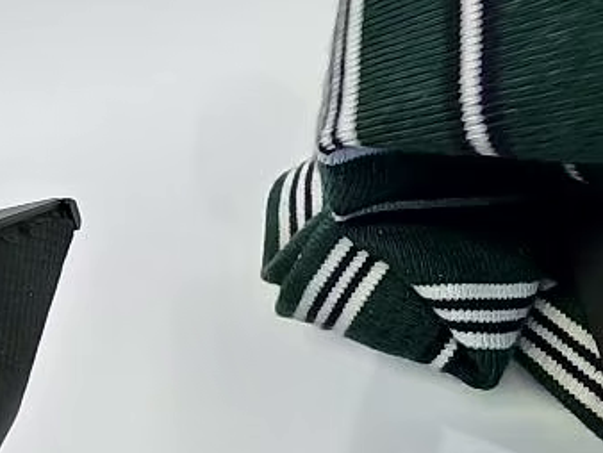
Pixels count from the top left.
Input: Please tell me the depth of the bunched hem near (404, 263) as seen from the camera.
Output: The camera is 9.9 cm from the bunched hem near (404, 263).
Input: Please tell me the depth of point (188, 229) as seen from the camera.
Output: The camera is 14.6 cm from point (188, 229).
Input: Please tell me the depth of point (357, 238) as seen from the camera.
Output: The camera is 10.1 cm from point (357, 238).
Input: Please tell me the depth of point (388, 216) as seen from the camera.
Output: The camera is 10.0 cm from point (388, 216).
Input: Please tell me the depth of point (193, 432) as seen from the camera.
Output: The camera is 14.5 cm from point (193, 432).
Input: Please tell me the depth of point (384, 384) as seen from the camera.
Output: The camera is 12.6 cm from point (384, 384).
